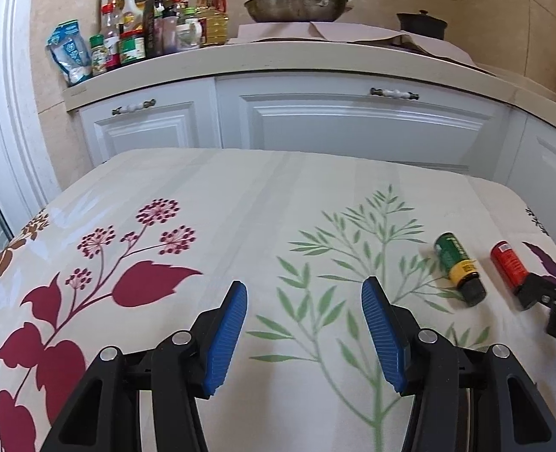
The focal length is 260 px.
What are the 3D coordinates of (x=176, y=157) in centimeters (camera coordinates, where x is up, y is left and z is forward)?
(11.4, 17.3, 41.1)

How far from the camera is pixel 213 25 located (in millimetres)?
627

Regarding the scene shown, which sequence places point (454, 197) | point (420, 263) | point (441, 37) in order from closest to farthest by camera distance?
point (420, 263) < point (454, 197) < point (441, 37)

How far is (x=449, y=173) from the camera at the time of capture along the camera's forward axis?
0.340m

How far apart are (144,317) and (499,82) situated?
2.727 ft

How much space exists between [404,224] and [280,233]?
0.414 feet

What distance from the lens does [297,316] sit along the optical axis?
0.173 metres

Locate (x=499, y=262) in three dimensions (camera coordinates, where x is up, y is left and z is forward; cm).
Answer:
(-3.6, -20.7, 18.1)

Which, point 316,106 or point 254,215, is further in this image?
point 316,106

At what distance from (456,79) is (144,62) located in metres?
0.705

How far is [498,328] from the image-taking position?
0.137 metres

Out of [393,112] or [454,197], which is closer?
[454,197]

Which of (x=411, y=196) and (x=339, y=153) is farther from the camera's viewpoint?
(x=339, y=153)

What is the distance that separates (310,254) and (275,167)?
0.176 meters

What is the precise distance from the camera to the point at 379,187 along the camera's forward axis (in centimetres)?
30.5

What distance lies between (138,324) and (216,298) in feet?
0.218

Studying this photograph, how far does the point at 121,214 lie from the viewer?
0.938 ft

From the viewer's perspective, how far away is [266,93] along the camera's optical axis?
0.505 meters

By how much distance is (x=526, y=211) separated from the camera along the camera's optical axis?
25.4cm

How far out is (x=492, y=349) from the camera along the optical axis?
0.052 meters

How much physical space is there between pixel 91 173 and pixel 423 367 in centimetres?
54.8

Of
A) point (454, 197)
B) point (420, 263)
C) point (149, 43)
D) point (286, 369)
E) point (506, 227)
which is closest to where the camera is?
point (286, 369)

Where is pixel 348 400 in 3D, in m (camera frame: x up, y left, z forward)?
(-0.101, -0.038, 0.123)
